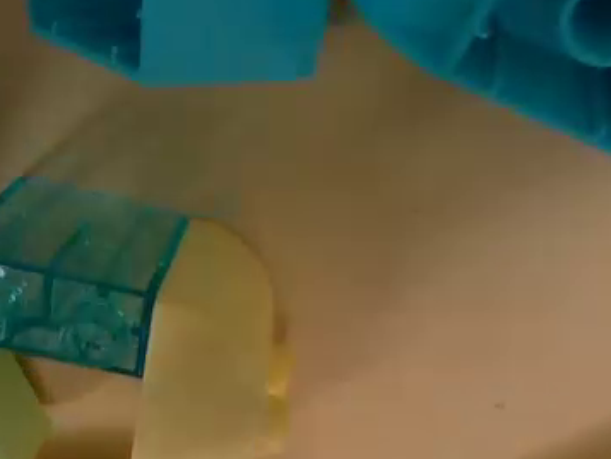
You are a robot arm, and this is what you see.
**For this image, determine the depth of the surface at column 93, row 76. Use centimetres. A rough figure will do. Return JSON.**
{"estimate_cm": 11}

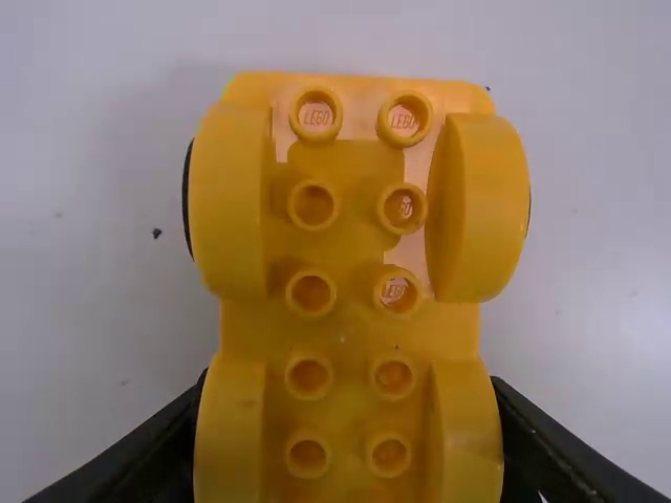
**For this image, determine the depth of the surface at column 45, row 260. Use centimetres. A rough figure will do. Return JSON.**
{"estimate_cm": 9}

